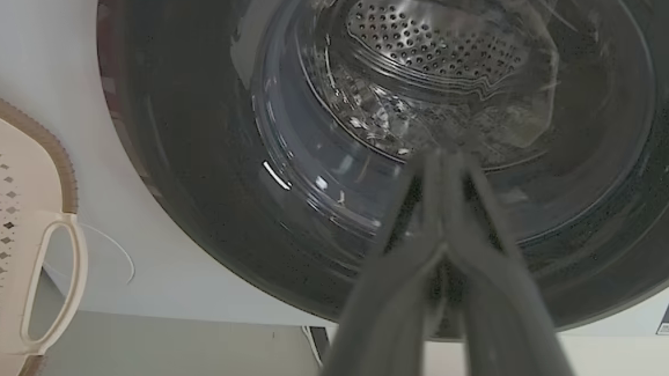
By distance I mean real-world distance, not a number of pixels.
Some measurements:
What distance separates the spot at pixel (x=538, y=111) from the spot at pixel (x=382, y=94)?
13.0 centimeters
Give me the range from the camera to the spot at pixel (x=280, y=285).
54.5 centimeters
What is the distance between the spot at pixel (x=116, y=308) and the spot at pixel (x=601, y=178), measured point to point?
55.8 centimeters
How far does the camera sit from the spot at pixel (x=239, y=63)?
41.8 centimeters
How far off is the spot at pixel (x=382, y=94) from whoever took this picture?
46.6 centimeters
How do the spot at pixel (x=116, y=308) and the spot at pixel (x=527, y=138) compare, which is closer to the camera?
the spot at pixel (x=527, y=138)
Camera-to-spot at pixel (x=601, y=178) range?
43.5 centimeters
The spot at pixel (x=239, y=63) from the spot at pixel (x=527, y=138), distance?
23.7 centimeters
